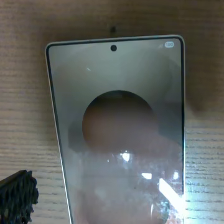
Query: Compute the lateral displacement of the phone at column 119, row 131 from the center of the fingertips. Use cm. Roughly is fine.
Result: left: 1 cm
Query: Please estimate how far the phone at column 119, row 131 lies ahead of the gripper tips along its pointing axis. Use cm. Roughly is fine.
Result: approximately 3 cm
